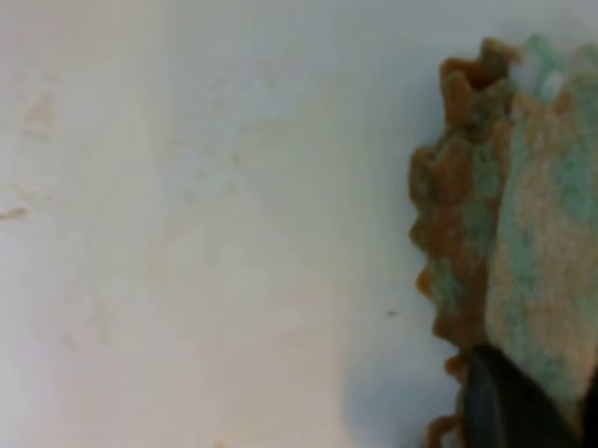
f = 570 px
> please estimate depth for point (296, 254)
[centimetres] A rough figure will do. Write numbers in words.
fourteen centimetres
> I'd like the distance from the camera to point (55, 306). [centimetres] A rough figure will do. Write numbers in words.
fifteen centimetres
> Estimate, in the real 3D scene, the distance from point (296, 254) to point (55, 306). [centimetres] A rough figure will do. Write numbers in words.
six centimetres
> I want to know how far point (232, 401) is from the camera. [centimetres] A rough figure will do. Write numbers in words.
fourteen centimetres
